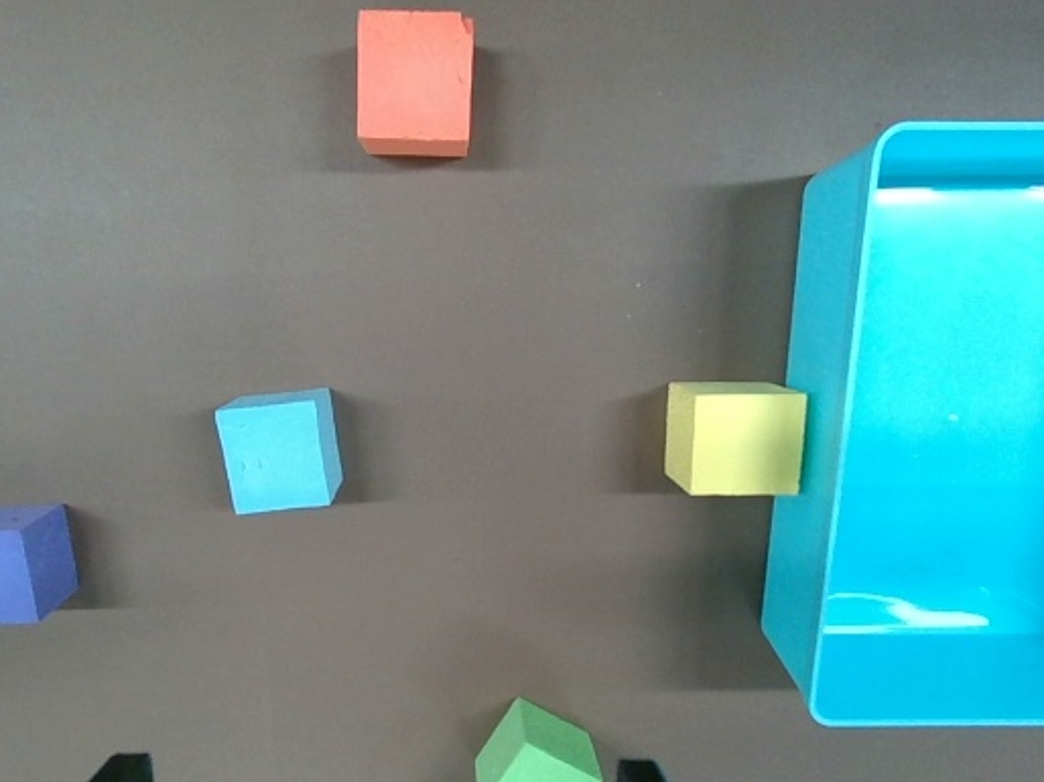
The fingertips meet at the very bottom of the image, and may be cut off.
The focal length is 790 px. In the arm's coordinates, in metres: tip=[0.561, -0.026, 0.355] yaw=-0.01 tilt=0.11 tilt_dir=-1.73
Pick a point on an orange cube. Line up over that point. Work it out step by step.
Orange cube: pixel (413, 51)
Going straight down, the gripper lands at: (430, 460)
Gap right in the image ≈ -0.005 m
Gap up in the image ≈ 0.226 m
Image right, in the arm's axes = (cos(yaw), sin(yaw)) = (cos(-0.01), sin(-0.01)) = (1.000, -0.010)
Image up, in the arm's axes = (-sin(yaw), cos(yaw)) = (0.010, 1.000)
Move = gap right × image right + gap up × image up = -0.005 × (1.000, -0.010) + 0.226 × (0.010, 1.000) = (-0.003, 0.226) m
Goal = tip + move = (0.561, -0.026) + (-0.003, 0.226) = (0.558, 0.200) m
Distance to move = √((-0.003)² + 0.226²) = 0.226 m
Lined up already (within 0.02 m)? 0.226 ≥ 0.02, so no
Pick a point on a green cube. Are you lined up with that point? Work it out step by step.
Green cube: pixel (535, 770)
Going straight down, the gripper lands at: (430, 460)
Gap right in the image ≈ 0.067 m
Gap up in the image ≈ -0.194 m
Image right, in the arm's axes = (cos(yaw), sin(yaw)) = (cos(-0.01), sin(-0.01)) = (1.000, -0.010)
Image up, in the arm's axes = (-sin(yaw), cos(yaw)) = (0.010, 1.000)
Move = gap right × image right + gap up × image up = 0.067 × (1.000, -0.010) + (-0.194) × (0.010, 1.000) = (0.065, -0.195) m
Goal = tip + move = (0.561, -0.026) + (0.065, -0.195) = (0.626, -0.221) m
Distance to move = √(0.065² + (-0.195)²) = 0.206 m
Lined up (within 0.02 m)? 0.206 ≥ 0.02, so no
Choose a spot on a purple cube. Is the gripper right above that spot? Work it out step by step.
Purple cube: pixel (3, 567)
Going straight down, the gripper lands at: (430, 460)
Gap right in the image ≈ -0.259 m
Gap up in the image ≈ -0.055 m
Image right, in the arm's axes = (cos(yaw), sin(yaw)) = (cos(-0.01), sin(-0.01)) = (1.000, -0.010)
Image up, in the arm's axes = (-sin(yaw), cos(yaw)) = (0.010, 1.000)
Move = gap right × image right + gap up × image up = -0.259 × (1.000, -0.010) + (-0.055) × (0.010, 1.000) = (-0.260, -0.052) m
Goal = tip + move = (0.561, -0.026) + (-0.260, -0.052) = (0.301, -0.078) m
Distance to move = √((-0.260)² + (-0.052)²) = 0.265 m
Lined up (within 0.02 m)? 0.265 ≥ 0.02, so no
